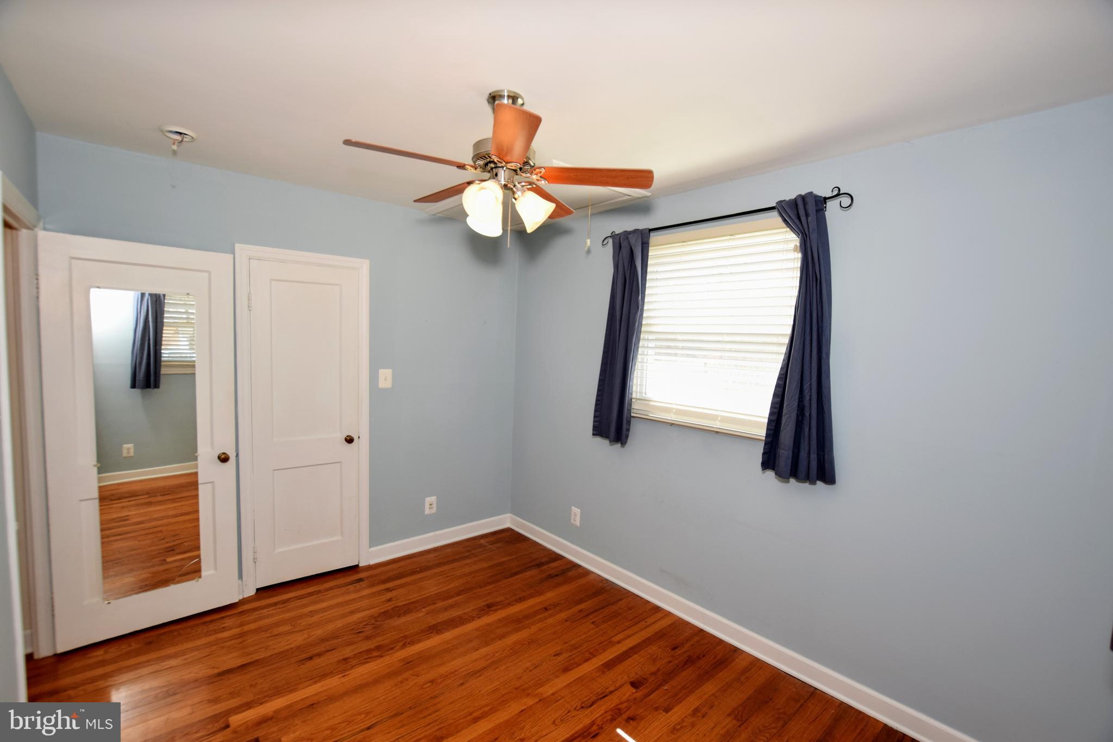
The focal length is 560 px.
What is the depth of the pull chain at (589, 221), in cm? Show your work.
Edge pixels: (590, 197), (586, 252)
Actual size ≈ 32.7 cm
Size in pixels = √((590 - 586)² + (252 - 197)²) = 55 px
Depth = focal length · actual size / size in pixels = 560 · 32.7 / 55 = 332.9 cm
